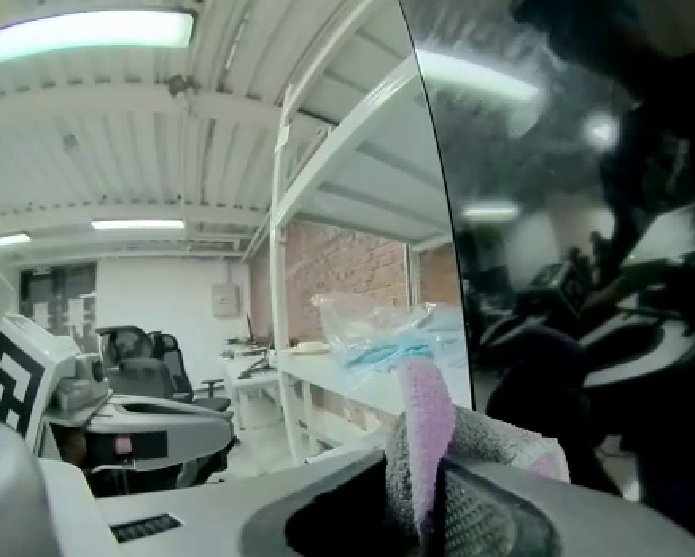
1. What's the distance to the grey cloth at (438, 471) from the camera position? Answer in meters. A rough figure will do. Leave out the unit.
0.07
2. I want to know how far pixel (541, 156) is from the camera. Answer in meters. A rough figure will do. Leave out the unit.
0.08
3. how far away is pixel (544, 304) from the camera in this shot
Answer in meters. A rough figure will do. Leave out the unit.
0.08
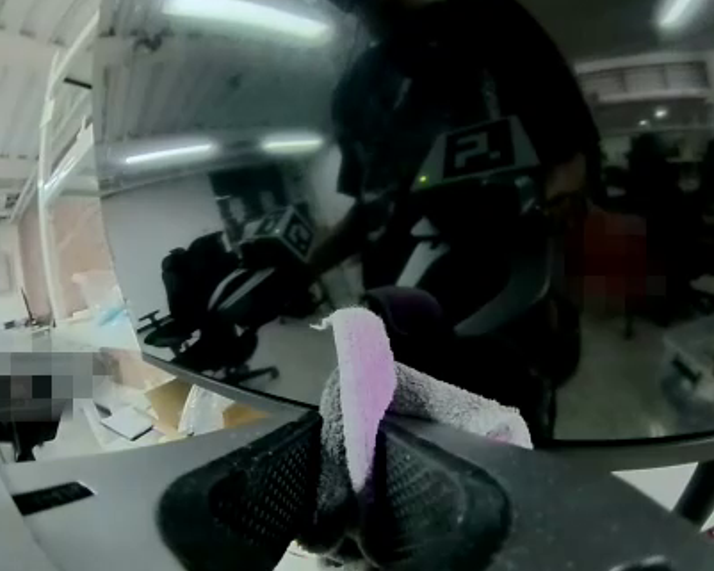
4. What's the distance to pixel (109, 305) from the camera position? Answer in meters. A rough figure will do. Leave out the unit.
0.43
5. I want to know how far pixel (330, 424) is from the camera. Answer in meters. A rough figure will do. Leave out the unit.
0.09
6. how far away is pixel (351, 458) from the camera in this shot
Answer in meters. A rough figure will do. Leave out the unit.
0.08
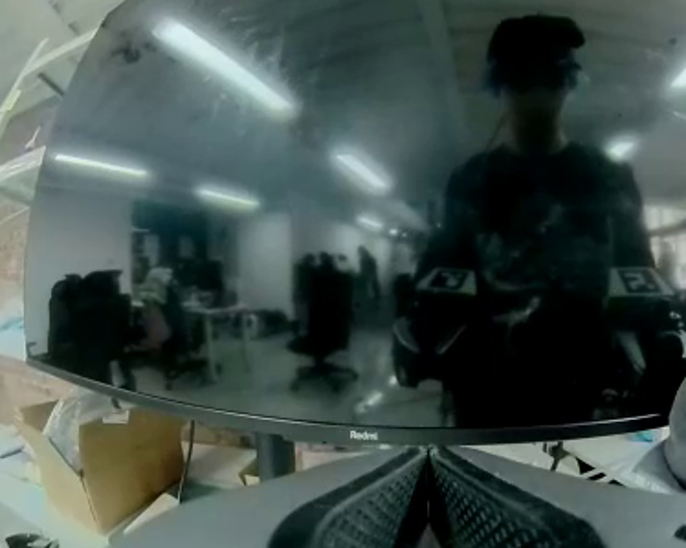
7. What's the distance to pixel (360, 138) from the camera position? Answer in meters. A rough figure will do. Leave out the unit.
0.23
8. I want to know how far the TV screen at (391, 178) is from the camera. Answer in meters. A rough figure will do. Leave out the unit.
0.22
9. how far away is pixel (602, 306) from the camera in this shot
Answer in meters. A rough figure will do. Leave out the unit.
0.15
